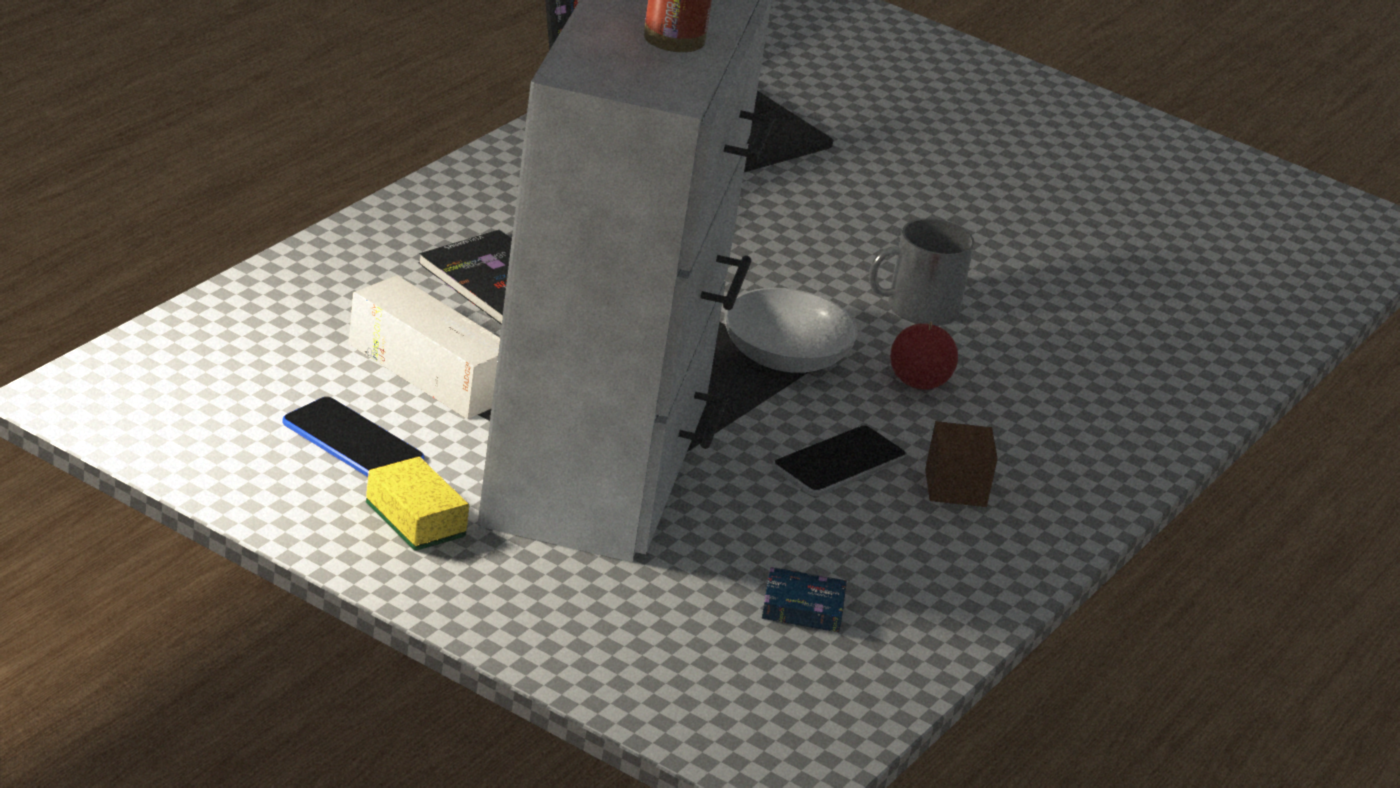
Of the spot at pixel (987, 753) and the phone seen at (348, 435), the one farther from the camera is the spot at pixel (987, 753).
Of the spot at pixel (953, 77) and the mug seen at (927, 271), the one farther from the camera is the spot at pixel (953, 77).
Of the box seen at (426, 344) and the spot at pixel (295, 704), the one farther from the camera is the spot at pixel (295, 704).
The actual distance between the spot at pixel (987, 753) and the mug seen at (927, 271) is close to 0.7 metres.
